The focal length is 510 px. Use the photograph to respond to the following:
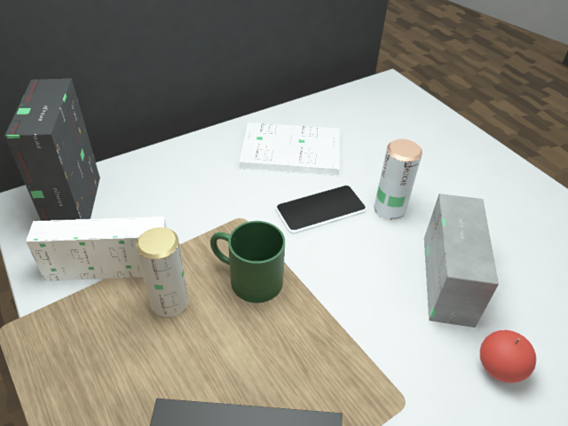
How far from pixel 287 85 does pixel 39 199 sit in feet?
2.023

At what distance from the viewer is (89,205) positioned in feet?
2.731

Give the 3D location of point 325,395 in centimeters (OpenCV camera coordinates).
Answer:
(5.1, 22.6, 63.9)

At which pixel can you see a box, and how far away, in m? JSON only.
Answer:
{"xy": [54, 151], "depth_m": 0.689}

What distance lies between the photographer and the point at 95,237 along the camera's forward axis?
69.2 cm

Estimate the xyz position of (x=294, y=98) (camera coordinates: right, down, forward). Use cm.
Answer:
(2.4, -26.7, 119.9)

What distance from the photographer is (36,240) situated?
0.685 meters

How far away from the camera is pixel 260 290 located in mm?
712

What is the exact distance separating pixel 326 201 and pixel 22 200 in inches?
20.42

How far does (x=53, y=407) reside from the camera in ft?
2.011

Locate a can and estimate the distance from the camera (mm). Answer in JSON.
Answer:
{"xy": [397, 178], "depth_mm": 791}

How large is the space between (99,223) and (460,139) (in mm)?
698

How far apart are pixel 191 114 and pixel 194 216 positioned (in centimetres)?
31.1

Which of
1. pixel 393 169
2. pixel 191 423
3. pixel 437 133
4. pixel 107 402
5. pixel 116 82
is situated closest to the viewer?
pixel 191 423

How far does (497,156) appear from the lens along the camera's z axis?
99.0 centimetres

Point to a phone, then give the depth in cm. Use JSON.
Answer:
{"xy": [319, 209], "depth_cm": 86.2}

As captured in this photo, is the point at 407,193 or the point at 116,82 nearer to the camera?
the point at 407,193

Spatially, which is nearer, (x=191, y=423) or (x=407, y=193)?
(x=191, y=423)

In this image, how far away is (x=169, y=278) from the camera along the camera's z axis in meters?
0.648

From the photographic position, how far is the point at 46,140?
0.676 m
